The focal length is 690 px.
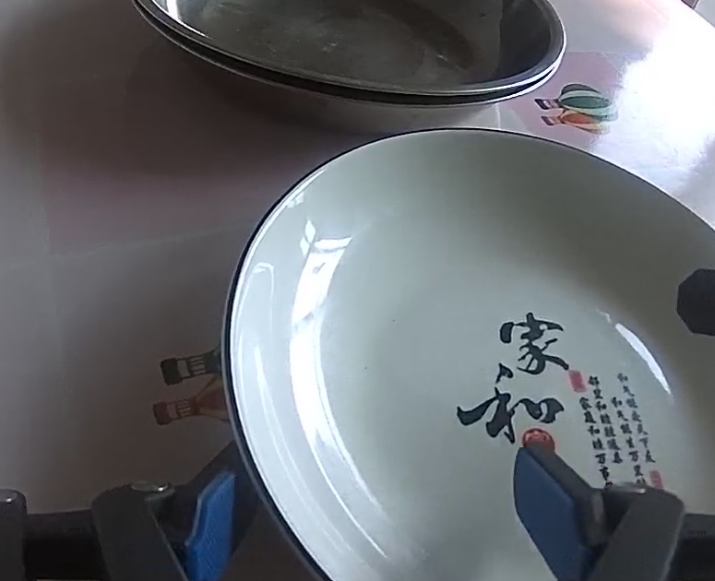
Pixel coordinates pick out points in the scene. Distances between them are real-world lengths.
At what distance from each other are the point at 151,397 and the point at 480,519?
0.091 metres

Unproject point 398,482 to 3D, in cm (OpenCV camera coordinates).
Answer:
(1.0, 4.6, 16.1)

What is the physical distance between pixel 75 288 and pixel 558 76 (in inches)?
10.23

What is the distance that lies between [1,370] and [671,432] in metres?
0.191

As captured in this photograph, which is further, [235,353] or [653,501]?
[235,353]

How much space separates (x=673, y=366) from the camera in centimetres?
19.5

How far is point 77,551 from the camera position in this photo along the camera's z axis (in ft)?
0.279

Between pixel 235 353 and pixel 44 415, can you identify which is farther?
pixel 44 415

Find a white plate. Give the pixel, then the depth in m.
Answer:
(475, 330), 0.193 m

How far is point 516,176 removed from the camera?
0.211m

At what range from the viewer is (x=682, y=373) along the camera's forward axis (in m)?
0.193

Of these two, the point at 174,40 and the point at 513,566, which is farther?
the point at 174,40

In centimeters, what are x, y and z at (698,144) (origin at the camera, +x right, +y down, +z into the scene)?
(18.0, -7.8, 32.6)

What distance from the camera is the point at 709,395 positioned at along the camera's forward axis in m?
0.186

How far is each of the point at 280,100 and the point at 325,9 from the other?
10.7 cm

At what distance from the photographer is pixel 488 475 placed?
16.7 cm

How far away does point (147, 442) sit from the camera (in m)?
0.169

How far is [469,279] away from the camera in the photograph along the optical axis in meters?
0.202
